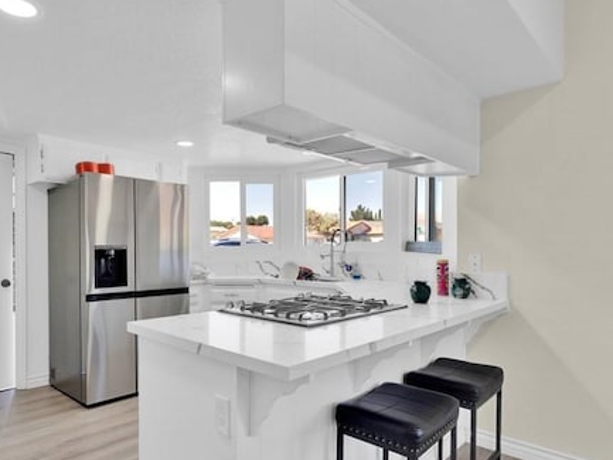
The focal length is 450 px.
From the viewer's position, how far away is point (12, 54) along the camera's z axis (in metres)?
2.17

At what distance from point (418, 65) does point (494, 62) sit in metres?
0.42

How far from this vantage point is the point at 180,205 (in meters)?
4.02

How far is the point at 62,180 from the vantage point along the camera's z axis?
3.73 meters

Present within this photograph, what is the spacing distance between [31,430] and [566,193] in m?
3.61

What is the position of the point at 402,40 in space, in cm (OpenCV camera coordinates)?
(42, -83, 206)

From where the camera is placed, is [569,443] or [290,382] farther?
[569,443]

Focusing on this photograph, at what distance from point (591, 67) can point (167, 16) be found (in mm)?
2139

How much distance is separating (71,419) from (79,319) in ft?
2.45

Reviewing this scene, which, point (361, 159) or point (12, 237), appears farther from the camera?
point (12, 237)

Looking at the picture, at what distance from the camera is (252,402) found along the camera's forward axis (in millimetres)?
1451

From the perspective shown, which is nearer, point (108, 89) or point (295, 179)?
point (108, 89)

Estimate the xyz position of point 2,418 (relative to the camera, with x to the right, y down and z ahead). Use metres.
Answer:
(-2.20, 1.36, 3.10)

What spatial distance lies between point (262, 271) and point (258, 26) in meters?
3.92

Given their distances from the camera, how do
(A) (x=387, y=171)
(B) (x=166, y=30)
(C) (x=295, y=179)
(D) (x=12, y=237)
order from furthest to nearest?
(C) (x=295, y=179)
(A) (x=387, y=171)
(D) (x=12, y=237)
(B) (x=166, y=30)

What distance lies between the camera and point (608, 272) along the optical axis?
7.90 ft

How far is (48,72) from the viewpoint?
2402 millimetres

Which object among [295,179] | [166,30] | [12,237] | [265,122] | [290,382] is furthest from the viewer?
[295,179]

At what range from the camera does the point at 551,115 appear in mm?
2611

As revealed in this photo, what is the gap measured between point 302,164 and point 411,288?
2.73 m

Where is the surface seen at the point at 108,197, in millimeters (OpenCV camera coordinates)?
(-1582, -256, 3548)

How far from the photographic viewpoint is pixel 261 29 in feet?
5.10

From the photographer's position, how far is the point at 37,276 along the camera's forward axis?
3.85 metres
